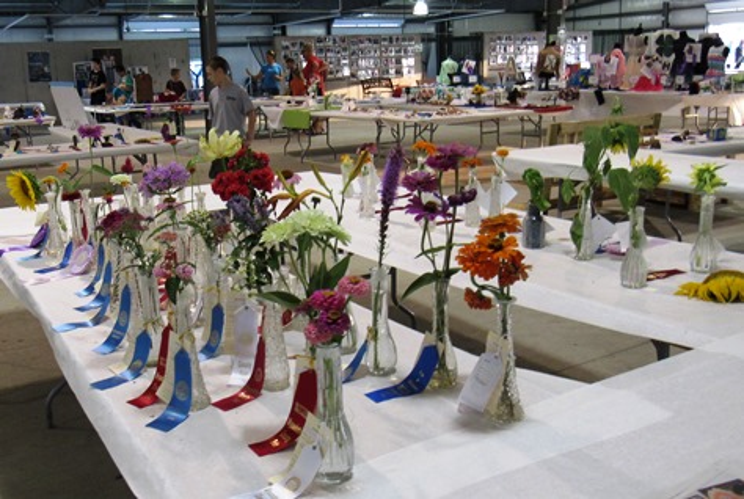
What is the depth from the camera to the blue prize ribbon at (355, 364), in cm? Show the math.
Edge pixels: (367, 340), (343, 383)
Physical span across the line of sight ~ 9.9 cm
Span in the image = sqrt((367 - 343)**2 + (383 - 340)**2) = 49 px
Focal length ~ 800 px
Distance = focal length * physical span / span in the image = 800 * 9.9 / 49 = 161.6 cm
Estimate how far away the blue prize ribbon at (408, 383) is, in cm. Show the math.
Edge pixels: (372, 401), (437, 347)
Physical span across the line of sight ~ 16.0 cm
Span in the image = sqrt((437 - 372)**2 + (401 - 347)**2) = 85 px
Distance = focal length * physical span / span in the image = 800 * 16.0 / 85 = 150.6 cm
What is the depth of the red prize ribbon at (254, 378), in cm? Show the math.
Edge pixels: (263, 336), (213, 406)
Physical span across the line of sight ~ 16.6 cm
Span in the image = sqrt((263 - 213)**2 + (406 - 336)**2) = 86 px
Distance = focal length * physical span / span in the image = 800 * 16.6 / 86 = 154.4 cm
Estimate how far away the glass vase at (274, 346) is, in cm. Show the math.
Edge pixels: (275, 304), (276, 391)
Physical span across the line of sight ~ 17.1 cm
Span in the image = sqrt((276 - 275)**2 + (391 - 304)**2) = 87 px
Distance = focal length * physical span / span in the image = 800 * 17.1 / 87 = 157.2 cm
